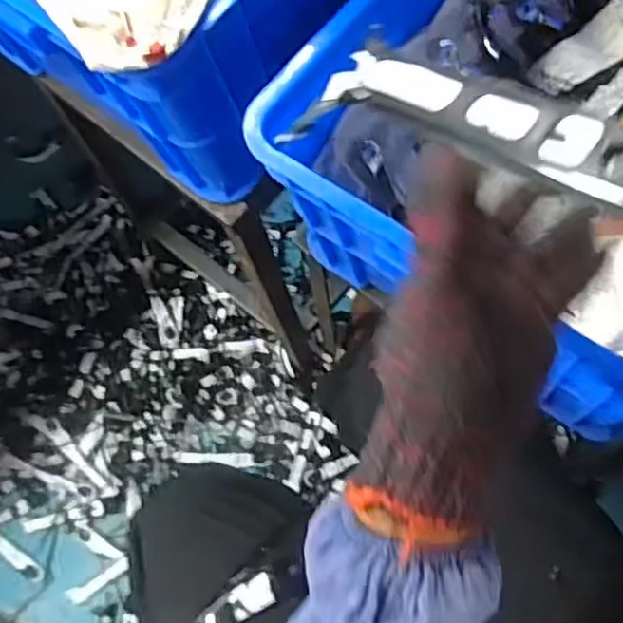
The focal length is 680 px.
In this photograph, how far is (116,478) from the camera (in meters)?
1.136

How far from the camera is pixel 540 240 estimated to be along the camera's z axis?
0.338 meters

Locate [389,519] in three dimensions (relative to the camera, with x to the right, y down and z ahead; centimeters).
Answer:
(3.4, 8.5, 28.6)

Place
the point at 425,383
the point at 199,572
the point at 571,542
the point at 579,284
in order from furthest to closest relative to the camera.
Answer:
the point at 199,572 → the point at 571,542 → the point at 579,284 → the point at 425,383

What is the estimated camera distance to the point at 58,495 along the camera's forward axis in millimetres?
1146

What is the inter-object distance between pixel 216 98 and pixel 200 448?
2.363 feet

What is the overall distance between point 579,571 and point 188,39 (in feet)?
1.488

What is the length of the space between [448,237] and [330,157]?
12.27 inches

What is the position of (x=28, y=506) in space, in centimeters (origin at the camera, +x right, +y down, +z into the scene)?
(-42.5, 29.6, 116.2)

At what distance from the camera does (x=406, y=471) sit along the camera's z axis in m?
0.280

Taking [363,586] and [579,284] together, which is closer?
[363,586]

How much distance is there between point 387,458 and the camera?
28.3 centimetres

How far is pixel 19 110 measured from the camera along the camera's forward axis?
1.535 m

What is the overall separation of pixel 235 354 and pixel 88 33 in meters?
0.710

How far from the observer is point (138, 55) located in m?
0.458

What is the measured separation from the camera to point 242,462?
1.131 m

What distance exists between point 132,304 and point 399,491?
972mm

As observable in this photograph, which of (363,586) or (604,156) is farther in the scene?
(363,586)

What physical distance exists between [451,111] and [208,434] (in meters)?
0.928

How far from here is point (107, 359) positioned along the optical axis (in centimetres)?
116.1

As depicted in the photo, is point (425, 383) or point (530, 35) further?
point (530, 35)

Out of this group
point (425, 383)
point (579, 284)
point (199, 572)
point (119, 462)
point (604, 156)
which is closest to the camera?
point (604, 156)

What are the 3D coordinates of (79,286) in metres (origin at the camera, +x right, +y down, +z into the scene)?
(-0.377, -0.047, 1.218)
